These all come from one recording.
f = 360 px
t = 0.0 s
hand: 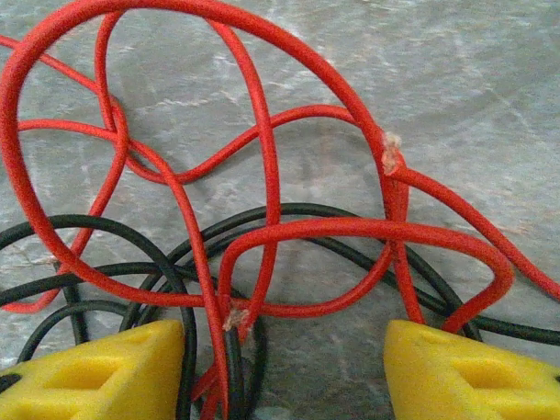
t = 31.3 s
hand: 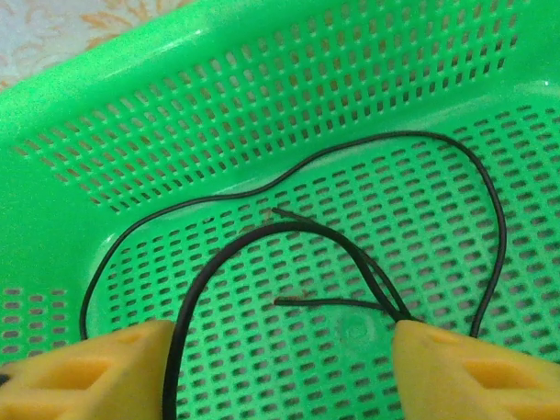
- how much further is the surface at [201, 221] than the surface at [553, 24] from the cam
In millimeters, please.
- About 56 mm
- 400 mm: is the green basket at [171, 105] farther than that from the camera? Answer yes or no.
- No
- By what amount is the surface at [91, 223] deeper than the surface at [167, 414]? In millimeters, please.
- About 123 mm
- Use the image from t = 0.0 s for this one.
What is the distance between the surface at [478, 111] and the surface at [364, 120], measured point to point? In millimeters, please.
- About 45 mm
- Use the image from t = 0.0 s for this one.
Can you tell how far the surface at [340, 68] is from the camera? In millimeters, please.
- About 106 mm
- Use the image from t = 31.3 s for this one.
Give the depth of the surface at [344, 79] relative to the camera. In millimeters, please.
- About 173 mm
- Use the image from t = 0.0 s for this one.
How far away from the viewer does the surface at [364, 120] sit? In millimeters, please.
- About 71 mm
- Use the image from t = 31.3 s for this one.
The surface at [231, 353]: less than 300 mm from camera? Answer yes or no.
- Yes
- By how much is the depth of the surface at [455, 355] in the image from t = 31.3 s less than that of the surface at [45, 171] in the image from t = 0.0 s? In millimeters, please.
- 56 mm
